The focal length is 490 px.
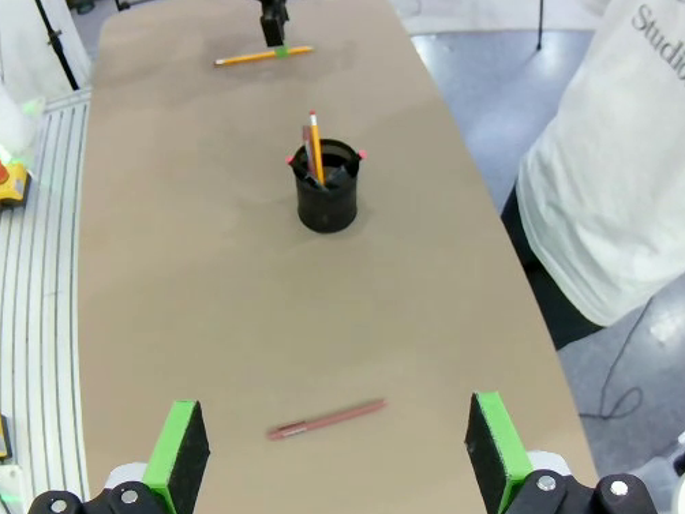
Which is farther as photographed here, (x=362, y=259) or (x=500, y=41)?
(x=500, y=41)

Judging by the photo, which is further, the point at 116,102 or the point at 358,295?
the point at 116,102

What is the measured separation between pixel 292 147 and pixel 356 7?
400mm

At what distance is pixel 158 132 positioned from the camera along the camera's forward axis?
29.61 inches

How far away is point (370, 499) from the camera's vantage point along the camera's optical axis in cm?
50.4

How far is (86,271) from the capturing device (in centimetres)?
63.3

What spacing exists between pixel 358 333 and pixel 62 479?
50.7 cm

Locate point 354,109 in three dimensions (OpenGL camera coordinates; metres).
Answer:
(0.019, 0.237, -0.776)

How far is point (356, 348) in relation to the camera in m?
0.590

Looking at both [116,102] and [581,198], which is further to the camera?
[116,102]

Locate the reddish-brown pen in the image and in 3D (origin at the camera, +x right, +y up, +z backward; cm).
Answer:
[326,420], at (-1.7, -18.6, -54.4)

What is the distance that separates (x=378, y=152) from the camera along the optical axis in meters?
0.733

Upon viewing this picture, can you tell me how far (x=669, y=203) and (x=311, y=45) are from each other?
25.68 inches

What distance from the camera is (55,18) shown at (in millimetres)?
1636

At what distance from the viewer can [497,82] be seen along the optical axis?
2181 millimetres

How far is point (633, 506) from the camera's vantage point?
8.8cm

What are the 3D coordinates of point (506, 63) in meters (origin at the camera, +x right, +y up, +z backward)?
(0.820, 0.964, -2.253)

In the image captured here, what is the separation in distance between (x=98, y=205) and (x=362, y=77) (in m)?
0.480
